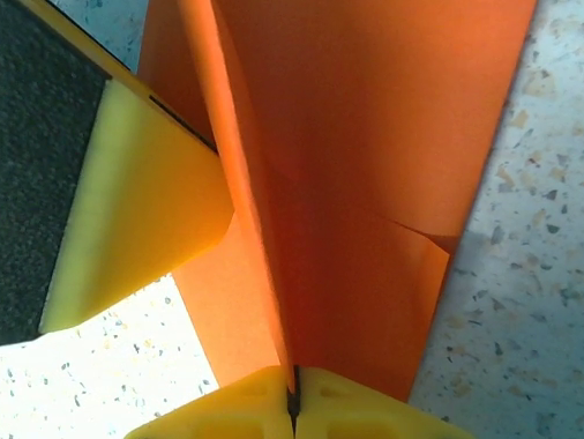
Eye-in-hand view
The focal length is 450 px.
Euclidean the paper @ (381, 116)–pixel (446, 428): 2 inches.
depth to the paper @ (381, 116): 3 inches.
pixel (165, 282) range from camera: 5 inches.
